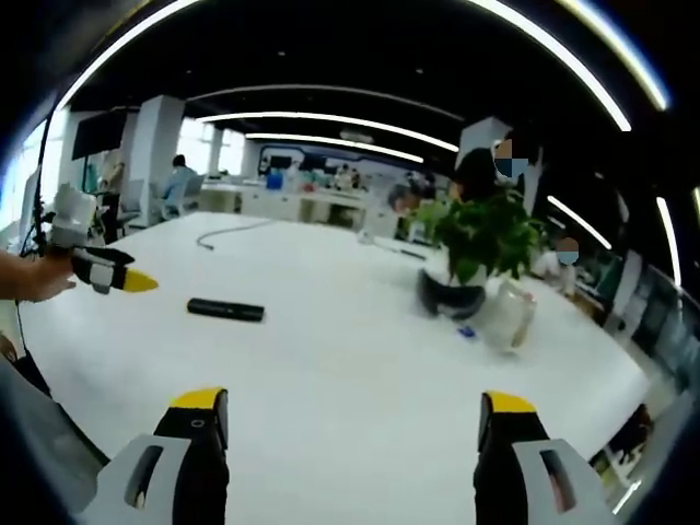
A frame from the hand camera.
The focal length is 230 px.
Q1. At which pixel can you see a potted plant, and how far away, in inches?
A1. (482,235), 18.2in

